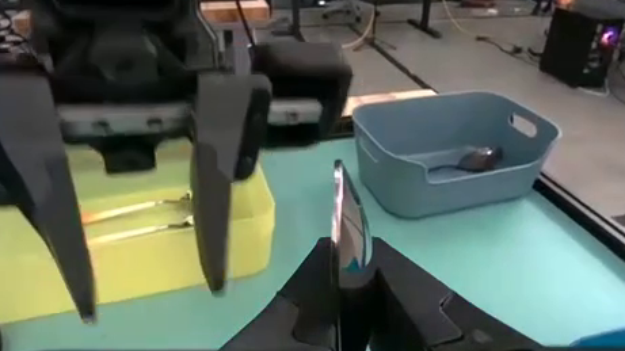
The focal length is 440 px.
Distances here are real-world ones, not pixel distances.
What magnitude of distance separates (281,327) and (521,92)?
338.5cm

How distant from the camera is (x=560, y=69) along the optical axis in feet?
10.62

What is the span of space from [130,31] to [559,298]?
1.227 feet

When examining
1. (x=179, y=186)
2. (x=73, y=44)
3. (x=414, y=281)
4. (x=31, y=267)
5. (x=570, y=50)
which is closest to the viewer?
(x=414, y=281)

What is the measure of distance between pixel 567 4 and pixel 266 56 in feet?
12.60

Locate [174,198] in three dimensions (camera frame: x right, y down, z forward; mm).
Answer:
(-155, 26, 496)

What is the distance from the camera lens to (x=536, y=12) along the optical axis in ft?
16.16

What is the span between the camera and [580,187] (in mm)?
2020

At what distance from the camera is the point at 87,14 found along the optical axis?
0.16 m

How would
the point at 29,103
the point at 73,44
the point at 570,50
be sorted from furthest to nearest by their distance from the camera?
1. the point at 570,50
2. the point at 73,44
3. the point at 29,103

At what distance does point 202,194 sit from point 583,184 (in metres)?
2.30

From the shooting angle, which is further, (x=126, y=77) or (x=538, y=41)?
(x=538, y=41)

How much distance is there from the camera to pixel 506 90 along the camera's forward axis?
10.123 ft

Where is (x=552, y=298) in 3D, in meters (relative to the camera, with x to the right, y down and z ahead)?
(0.202, 0.104, 0.365)

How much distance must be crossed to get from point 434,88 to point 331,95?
3094 mm

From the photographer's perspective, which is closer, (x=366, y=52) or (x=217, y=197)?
(x=217, y=197)

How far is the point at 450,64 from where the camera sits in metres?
3.62

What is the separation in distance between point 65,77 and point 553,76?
377.9 cm

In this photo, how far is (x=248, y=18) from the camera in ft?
4.86

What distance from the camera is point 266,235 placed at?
364 mm

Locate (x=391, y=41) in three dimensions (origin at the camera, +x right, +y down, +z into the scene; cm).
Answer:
(74.4, -126.9, 419.1)

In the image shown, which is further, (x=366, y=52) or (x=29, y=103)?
(x=366, y=52)

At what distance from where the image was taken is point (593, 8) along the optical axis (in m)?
3.09
